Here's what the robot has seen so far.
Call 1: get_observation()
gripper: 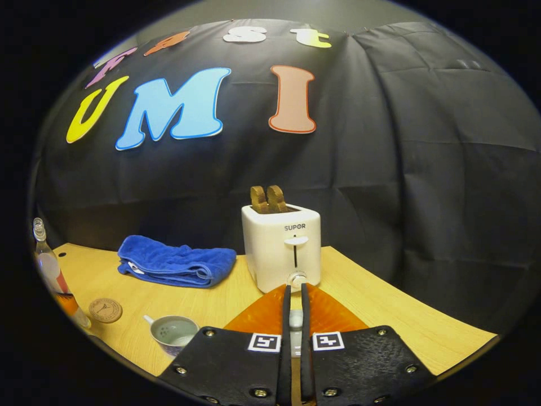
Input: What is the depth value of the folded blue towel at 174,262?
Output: About 36.8cm from the camera.
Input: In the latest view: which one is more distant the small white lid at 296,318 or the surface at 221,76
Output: The surface at 221,76 is the more distant one.
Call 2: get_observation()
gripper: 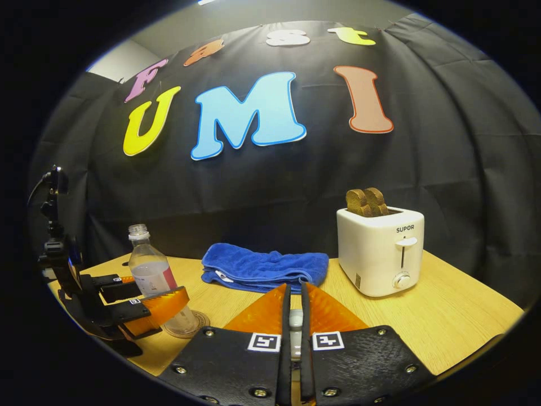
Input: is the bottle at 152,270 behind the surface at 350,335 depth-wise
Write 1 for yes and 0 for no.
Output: 1
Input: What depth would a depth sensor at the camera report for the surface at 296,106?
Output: Approximately 44.0cm.
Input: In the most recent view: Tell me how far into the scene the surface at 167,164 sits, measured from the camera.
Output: The depth is 50.6cm.
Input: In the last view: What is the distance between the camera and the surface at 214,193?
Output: 49.0cm.
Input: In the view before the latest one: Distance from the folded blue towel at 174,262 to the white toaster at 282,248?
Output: About 27.7cm, straight-line.
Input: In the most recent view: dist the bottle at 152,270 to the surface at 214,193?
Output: My estimate is 33.9cm.
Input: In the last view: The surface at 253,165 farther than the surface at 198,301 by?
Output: Something like 17.0cm.
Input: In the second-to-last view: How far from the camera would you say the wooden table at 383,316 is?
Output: Roughly 17.8cm.
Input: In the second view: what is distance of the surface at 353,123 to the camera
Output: The camera is 43.4cm from the surface at 353,123.
